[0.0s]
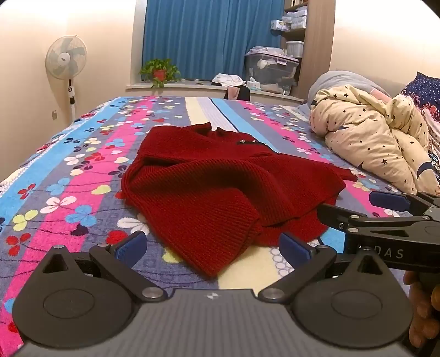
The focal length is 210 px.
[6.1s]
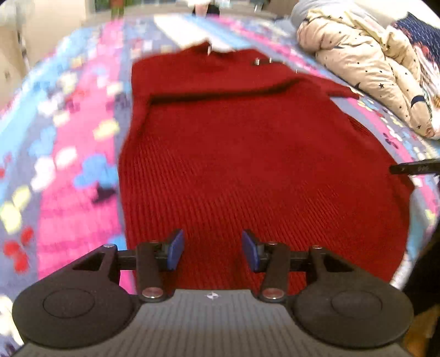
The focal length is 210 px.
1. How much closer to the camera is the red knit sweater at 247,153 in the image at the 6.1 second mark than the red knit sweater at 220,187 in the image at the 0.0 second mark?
122 mm.
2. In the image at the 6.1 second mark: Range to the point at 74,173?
234 mm.
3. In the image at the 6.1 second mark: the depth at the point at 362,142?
326 mm.
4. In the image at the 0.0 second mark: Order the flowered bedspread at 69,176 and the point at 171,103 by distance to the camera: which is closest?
The flowered bedspread at 69,176.
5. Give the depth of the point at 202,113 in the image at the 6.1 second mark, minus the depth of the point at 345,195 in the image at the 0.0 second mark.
-183 mm.
